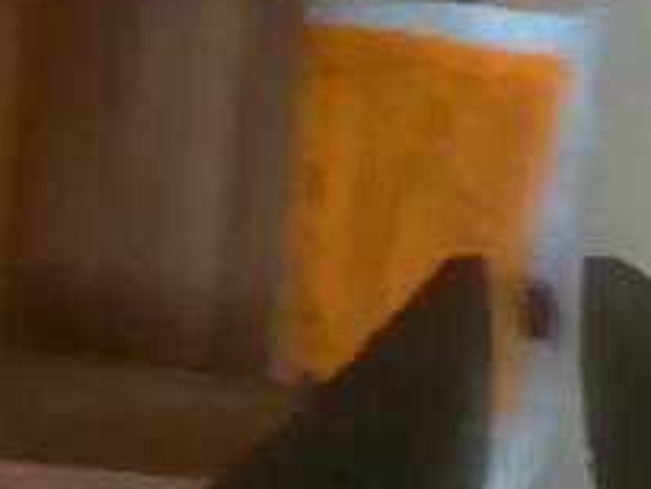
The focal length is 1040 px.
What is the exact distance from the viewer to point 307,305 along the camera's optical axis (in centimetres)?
16.4

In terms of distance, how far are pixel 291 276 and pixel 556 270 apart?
0.066m

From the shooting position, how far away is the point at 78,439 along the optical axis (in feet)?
0.506

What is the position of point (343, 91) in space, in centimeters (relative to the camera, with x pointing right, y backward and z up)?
(0.3, -14.9, 2.2)

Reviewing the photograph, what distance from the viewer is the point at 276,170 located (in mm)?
177

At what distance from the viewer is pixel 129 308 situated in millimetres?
182

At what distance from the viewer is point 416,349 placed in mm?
81

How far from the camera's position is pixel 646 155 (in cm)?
18.6

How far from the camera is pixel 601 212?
189 mm

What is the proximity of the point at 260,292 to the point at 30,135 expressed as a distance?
0.149 feet

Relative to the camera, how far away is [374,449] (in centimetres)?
6.7

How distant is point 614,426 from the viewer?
9.3 cm

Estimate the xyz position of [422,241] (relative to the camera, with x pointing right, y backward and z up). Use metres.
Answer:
(0.013, -0.131, 0.001)

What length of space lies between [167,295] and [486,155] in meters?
0.080

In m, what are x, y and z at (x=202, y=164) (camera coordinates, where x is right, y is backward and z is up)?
(-0.020, -0.178, 0.014)

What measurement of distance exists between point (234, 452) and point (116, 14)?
73 mm

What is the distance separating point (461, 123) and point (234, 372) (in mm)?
78
